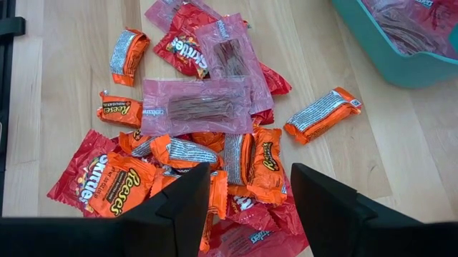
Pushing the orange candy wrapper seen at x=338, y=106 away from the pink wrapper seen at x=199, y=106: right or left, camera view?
right
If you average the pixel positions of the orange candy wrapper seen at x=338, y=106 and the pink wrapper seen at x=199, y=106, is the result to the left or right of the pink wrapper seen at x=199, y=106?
right
